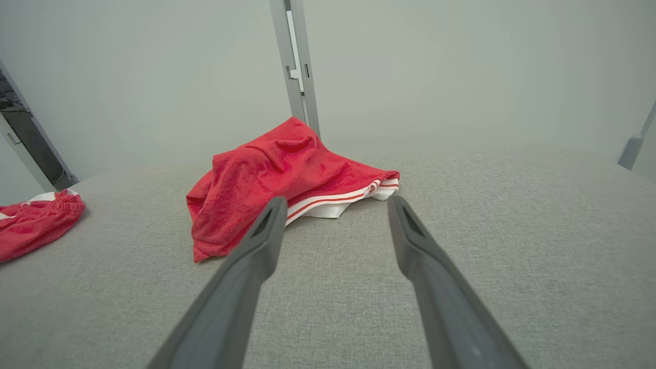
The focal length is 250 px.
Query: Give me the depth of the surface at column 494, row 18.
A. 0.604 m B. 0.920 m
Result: A
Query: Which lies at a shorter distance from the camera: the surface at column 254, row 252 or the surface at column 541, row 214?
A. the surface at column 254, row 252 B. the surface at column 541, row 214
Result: A
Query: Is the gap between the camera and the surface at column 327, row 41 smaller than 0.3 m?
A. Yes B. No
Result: B
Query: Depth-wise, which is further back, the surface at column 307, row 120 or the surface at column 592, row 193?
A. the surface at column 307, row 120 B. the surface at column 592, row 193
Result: A
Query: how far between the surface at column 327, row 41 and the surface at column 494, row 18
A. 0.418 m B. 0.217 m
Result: A
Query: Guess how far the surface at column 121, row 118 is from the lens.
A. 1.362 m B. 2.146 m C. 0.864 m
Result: C
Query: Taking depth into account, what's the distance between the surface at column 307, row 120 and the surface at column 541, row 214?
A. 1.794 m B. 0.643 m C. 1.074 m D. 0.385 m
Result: B
